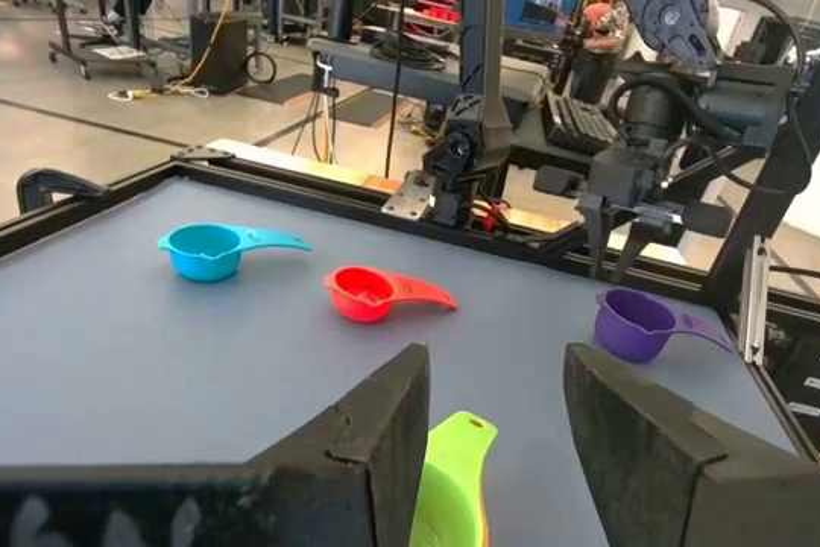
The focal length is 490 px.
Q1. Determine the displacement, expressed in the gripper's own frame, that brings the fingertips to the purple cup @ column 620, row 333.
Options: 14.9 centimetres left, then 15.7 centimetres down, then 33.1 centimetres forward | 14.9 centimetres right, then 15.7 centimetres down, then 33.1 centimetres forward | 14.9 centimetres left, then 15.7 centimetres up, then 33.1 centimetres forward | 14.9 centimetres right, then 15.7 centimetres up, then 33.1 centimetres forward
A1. 14.9 centimetres right, then 15.7 centimetres down, then 33.1 centimetres forward

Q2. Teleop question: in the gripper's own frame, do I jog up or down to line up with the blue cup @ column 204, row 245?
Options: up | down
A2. down

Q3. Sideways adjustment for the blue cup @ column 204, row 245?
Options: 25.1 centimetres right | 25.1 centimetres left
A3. 25.1 centimetres left

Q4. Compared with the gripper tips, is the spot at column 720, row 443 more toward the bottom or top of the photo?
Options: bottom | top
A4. bottom

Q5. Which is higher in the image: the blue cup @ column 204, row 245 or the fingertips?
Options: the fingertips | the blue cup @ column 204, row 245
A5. the blue cup @ column 204, row 245

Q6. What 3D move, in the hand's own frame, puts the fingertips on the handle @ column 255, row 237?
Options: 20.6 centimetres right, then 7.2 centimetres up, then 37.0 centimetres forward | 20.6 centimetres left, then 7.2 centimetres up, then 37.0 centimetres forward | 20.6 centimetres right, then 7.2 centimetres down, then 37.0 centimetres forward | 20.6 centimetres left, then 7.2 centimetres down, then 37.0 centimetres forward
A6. 20.6 centimetres left, then 7.2 centimetres down, then 37.0 centimetres forward

